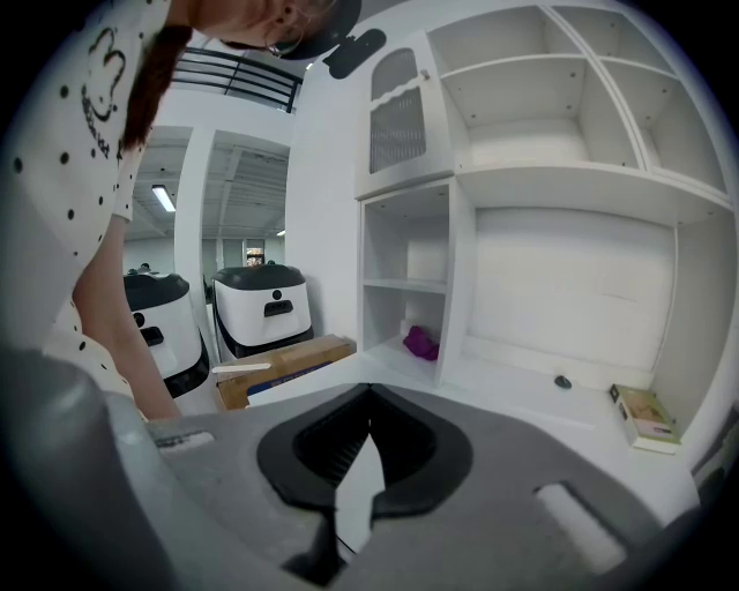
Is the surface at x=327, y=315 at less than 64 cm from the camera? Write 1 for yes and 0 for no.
0

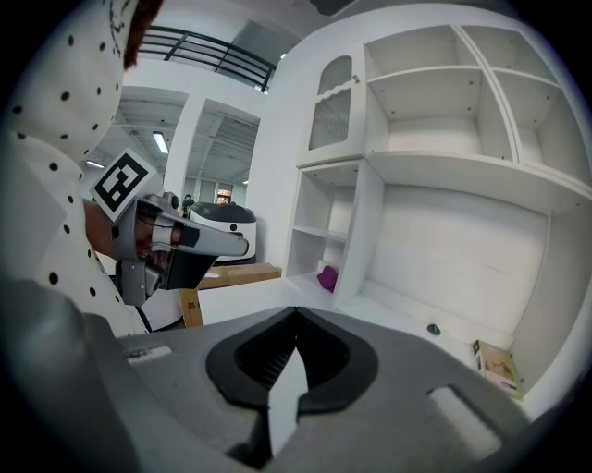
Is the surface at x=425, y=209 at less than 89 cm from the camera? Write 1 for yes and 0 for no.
1

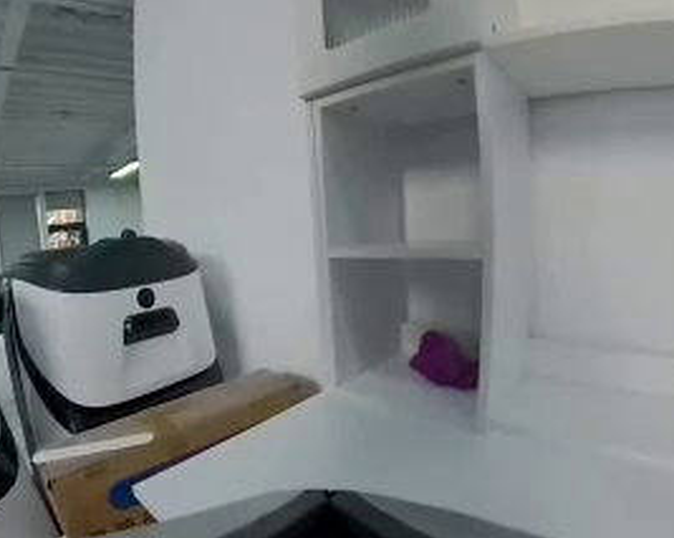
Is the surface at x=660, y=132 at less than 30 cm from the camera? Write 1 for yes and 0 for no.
0

